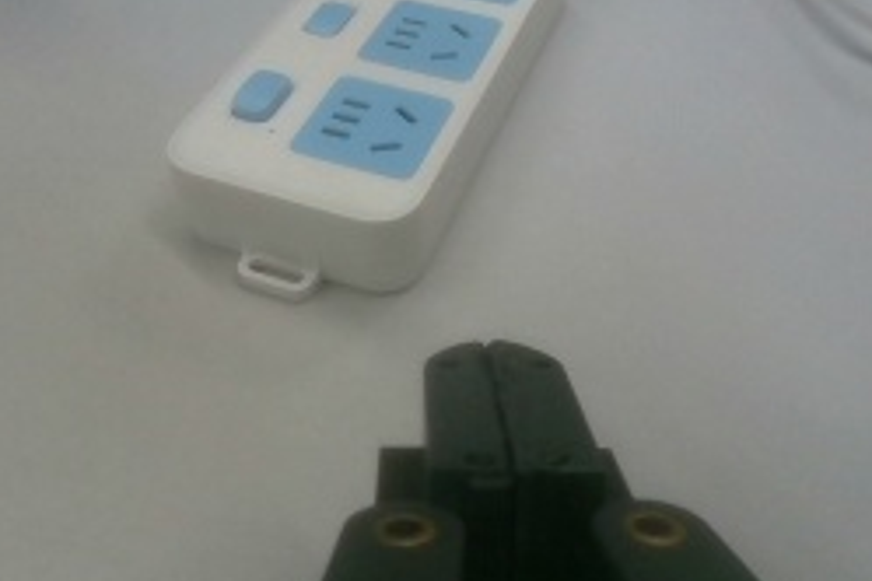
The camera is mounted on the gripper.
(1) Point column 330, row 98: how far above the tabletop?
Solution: 3.0 centimeters.
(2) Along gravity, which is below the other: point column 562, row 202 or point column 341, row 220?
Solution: Point column 562, row 202.
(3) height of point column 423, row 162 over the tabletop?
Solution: 3.0 centimeters.
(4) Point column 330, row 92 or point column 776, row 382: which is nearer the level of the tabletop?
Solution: Point column 776, row 382.
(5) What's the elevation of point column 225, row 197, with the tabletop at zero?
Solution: 2.4 centimeters.
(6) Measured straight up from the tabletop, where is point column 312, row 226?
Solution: 2.3 centimeters.
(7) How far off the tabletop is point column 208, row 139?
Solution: 2.9 centimeters.
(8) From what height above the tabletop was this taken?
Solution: 16.1 centimeters.
